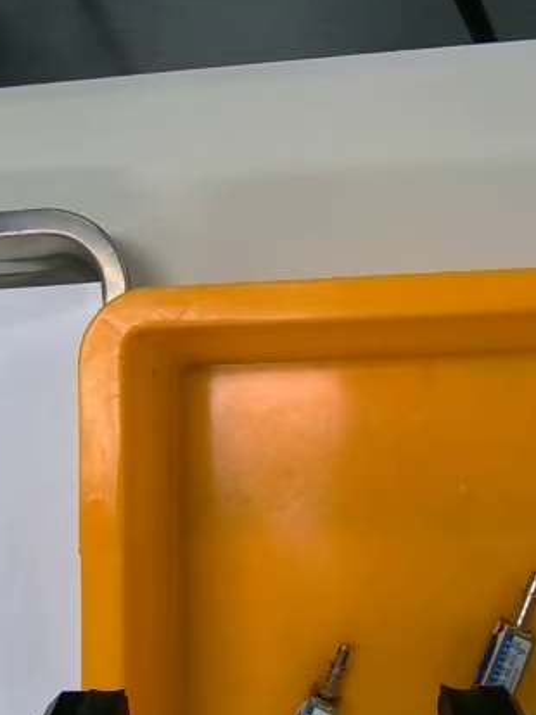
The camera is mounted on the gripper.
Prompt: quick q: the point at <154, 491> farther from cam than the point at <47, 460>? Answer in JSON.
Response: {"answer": false}

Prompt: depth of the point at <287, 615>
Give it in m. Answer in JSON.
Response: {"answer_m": 0.287}

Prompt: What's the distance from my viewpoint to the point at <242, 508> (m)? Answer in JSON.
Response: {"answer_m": 0.297}

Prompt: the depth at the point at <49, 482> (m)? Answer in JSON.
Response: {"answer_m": 0.314}

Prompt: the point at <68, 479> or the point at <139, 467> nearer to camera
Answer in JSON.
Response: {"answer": "point at <139, 467>"}

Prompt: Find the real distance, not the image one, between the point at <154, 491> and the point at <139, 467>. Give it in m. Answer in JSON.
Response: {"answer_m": 0.020}

